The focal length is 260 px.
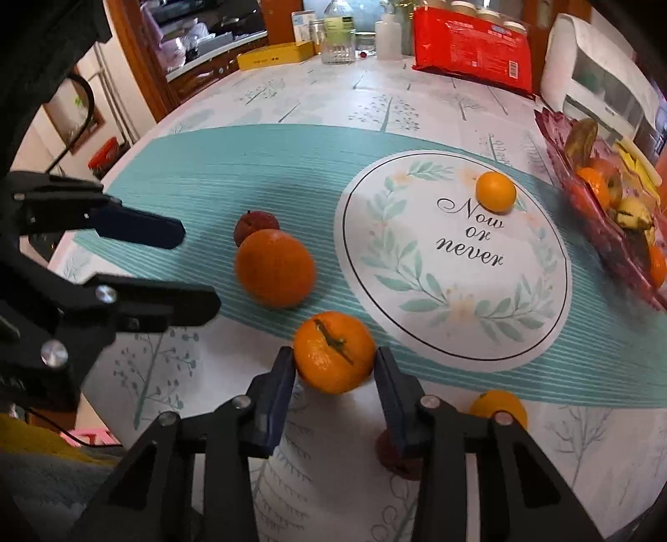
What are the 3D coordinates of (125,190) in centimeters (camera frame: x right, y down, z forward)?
(-29.3, -13.5, 24.9)

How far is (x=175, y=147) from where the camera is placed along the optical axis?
0.277m

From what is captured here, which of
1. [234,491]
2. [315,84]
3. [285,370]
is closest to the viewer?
[234,491]

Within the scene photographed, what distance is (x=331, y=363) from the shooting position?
0.104m

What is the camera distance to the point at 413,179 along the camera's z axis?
0.642 feet

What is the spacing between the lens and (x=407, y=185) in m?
0.192

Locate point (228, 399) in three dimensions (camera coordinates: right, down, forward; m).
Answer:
(-0.062, 0.065, 0.129)

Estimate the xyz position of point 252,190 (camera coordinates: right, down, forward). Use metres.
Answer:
(-0.072, -0.085, 0.205)

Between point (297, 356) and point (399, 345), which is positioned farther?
point (399, 345)

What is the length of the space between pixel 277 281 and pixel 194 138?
314 millimetres

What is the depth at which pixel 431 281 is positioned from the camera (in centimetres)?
15.3

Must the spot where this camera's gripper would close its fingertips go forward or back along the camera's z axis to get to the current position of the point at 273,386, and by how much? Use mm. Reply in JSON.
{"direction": "back", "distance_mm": 42}

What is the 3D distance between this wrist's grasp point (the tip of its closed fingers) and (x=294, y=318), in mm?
36

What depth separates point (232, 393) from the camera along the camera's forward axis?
0.131 metres

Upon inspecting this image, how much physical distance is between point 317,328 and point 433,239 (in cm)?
10.7

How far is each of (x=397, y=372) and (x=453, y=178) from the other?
18.3 centimetres

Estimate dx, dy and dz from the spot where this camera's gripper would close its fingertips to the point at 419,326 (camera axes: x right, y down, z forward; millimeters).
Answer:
(48, -14, 12)

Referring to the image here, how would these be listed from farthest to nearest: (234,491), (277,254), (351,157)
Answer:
1. (351,157)
2. (277,254)
3. (234,491)

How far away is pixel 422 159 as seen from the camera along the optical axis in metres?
0.209

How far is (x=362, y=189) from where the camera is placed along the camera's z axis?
0.633 feet

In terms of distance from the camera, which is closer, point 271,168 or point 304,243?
point 304,243

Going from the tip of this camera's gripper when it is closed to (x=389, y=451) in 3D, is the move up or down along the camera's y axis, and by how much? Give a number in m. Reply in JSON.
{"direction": "down", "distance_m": 0.036}

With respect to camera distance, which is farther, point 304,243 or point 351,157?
point 351,157

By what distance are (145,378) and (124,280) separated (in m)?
0.120

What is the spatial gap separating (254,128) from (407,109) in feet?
0.642

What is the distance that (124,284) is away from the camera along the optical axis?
0.198 ft

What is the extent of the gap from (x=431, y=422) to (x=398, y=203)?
6.21 inches
